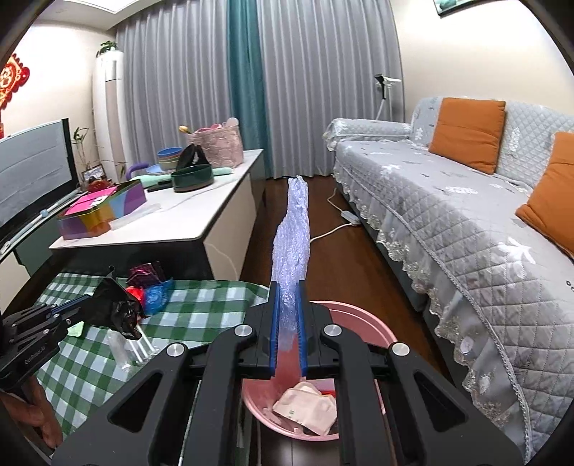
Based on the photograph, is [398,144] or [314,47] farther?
[314,47]

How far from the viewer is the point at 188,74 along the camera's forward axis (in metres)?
1.607

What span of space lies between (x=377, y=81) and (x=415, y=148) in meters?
1.078

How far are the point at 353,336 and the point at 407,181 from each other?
66.1cm

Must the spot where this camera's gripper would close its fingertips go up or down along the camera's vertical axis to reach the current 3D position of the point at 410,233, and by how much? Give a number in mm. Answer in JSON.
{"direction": "up", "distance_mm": 41}

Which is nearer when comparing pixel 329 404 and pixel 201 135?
pixel 329 404

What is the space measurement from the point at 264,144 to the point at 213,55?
1119mm

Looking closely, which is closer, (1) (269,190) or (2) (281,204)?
(2) (281,204)

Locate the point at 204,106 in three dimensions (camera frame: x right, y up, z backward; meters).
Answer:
(-0.810, 1.271, -1.798)

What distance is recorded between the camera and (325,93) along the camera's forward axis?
1786mm

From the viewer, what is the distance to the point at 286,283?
0.123 metres

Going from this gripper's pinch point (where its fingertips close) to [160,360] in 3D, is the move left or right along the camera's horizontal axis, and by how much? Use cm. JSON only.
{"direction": "left", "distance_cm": 4.4}

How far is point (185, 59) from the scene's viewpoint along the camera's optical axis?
151.8 cm

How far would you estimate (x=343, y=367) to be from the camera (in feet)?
0.198

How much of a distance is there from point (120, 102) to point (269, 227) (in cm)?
194.9

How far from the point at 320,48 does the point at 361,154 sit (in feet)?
4.944

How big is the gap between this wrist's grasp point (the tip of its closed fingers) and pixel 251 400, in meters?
0.214

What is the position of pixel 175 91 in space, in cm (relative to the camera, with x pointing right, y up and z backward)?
(-113.8, 146.9, -168.2)

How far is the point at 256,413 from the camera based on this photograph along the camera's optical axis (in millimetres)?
212

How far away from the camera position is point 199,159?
0.727 metres

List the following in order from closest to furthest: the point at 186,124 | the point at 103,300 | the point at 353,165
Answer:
the point at 103,300
the point at 353,165
the point at 186,124

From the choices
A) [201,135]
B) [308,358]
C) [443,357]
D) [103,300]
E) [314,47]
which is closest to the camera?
[308,358]

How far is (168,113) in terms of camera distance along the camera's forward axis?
5.869 ft

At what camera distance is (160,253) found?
1.229ft

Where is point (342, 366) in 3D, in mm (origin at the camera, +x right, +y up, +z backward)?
(18, -44, -62)

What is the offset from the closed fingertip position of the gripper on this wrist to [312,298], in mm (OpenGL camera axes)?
(92, -191, -642)

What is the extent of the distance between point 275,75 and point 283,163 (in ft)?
3.020
